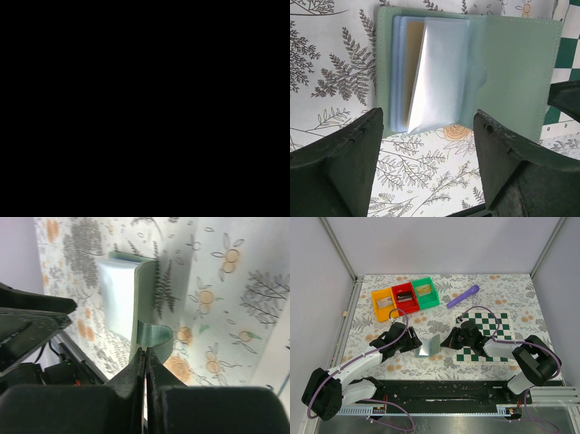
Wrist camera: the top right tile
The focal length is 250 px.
Prompt: how much distance between gripper fingers and the card holder at pixel 512,69
Tell me briefly.
Response: Estimated at 8.5 cm.

